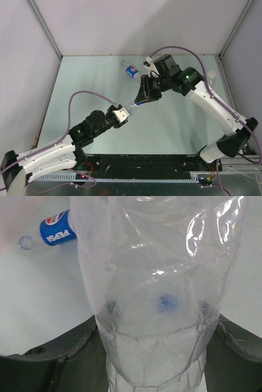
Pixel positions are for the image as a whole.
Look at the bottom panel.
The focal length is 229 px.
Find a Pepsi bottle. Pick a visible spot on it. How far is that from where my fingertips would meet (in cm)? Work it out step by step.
Where the fingertips would meet: pixel (159, 305), depth ≈ 14.9 cm
Pepsi bottle: pixel (58, 229), depth ≈ 43.5 cm
Ahead = object depth − fingertip depth = 43.5 − 14.9 = 28.6 cm
Right of the fingertips ≈ -19.9 cm
Down from the fingertips ≈ -11.1 cm
Straight-line distance = √(ahead² + right² + down²) = √(28.6² + (-19.9)² + (-11.1)²) = 36.6 cm
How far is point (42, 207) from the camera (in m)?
0.58
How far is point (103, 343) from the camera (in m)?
0.10
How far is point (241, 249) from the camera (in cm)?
33.3
